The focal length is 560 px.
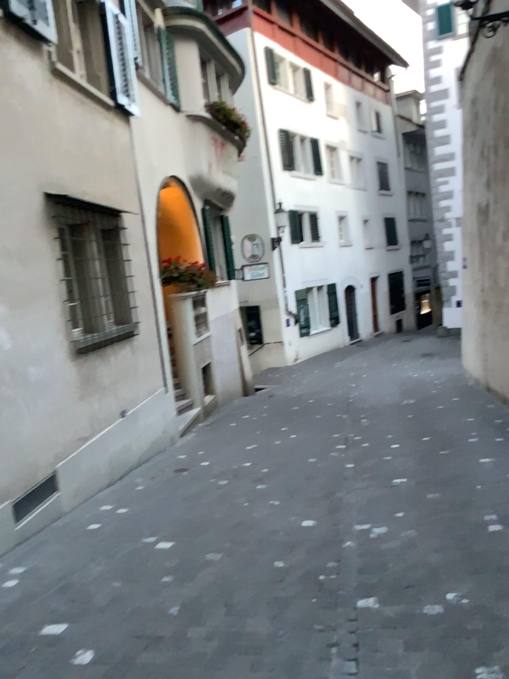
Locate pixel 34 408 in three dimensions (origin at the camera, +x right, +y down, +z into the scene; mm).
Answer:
(-1772, 619, 4543)

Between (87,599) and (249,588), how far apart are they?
90cm

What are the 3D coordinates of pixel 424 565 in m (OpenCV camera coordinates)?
(0.98, 1.34, 3.23)

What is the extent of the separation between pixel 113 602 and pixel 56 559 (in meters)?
0.87

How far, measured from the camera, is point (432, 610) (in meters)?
2.72

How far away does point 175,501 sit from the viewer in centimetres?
489

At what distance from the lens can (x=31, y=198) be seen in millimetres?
4688

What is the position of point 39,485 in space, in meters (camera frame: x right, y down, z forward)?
(-1.75, 1.26, 4.59)

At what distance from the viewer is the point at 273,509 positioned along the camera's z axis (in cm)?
455

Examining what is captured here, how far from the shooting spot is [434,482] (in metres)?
4.75

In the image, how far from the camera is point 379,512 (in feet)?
13.9

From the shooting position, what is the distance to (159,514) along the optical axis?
4.55 metres

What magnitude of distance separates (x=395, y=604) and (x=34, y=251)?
12.4 ft

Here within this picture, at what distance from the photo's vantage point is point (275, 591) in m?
3.09

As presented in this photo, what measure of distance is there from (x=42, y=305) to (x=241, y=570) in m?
2.79

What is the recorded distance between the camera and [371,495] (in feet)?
15.3
